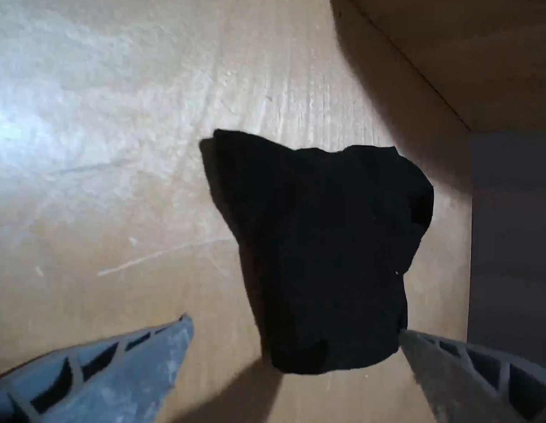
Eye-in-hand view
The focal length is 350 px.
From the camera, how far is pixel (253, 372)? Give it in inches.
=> 5.4 in.
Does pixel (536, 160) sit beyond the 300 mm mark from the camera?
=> Yes.
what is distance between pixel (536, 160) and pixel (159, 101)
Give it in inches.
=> 38.3 in.
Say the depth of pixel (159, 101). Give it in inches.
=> 4.3 in.
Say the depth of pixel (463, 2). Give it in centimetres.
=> 19.0 cm.
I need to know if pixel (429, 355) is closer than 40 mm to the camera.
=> No.
